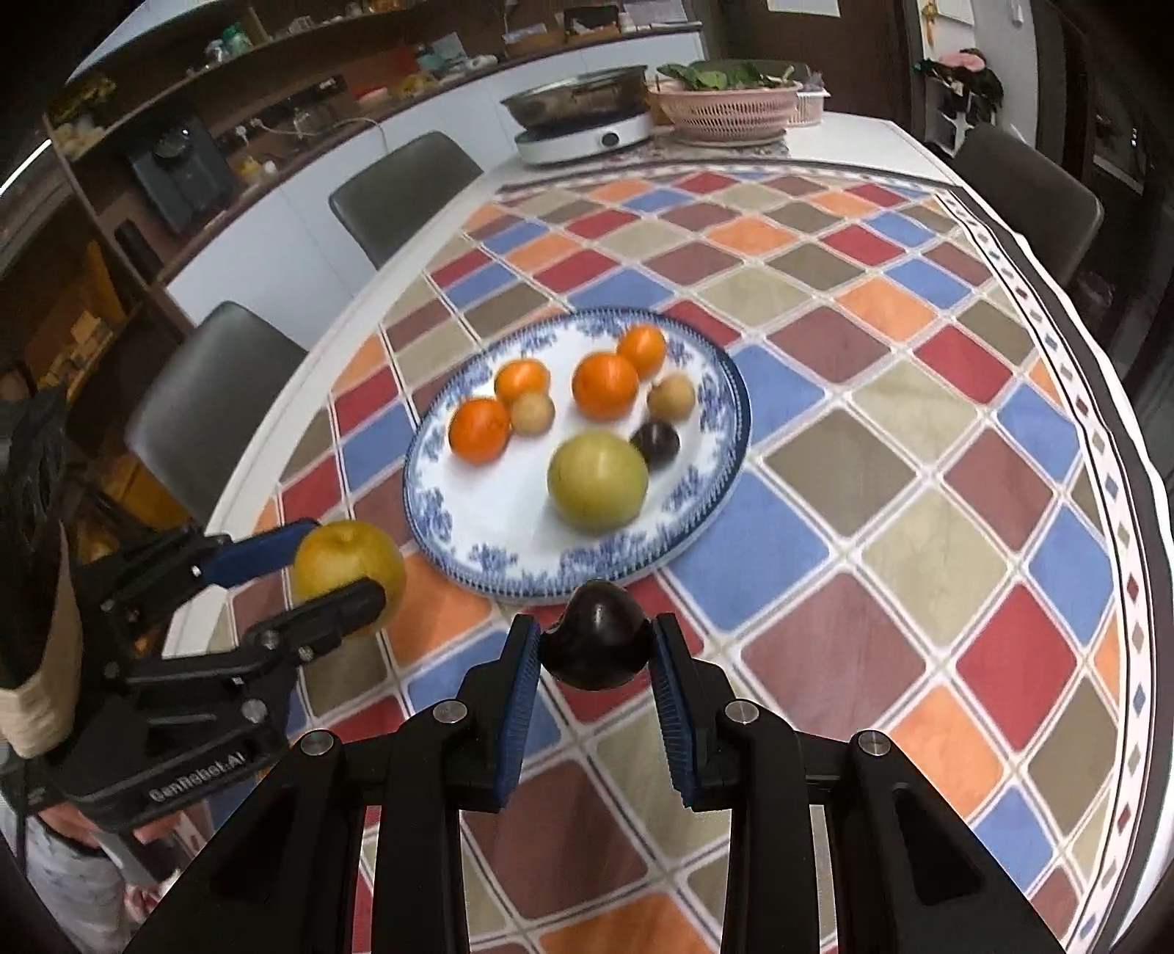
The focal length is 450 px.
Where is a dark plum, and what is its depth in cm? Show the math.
Pixel: (596, 643)
Endpoints: (563, 614), (641, 670)
Size in pixels = sqrt((641 - 563)^2 + (670 - 614)^2) = 96 px
Physical size: about 2.4 cm
Distance = focal length * physical size / size in pixels = 450 * 2.4 / 96 = 11.2 cm
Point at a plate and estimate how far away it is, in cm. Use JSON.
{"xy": [698, 514], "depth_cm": 21.0}
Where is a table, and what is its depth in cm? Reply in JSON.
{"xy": [844, 456], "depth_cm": 21.9}
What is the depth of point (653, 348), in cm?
26.2
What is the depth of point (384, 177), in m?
0.663
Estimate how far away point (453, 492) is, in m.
0.268
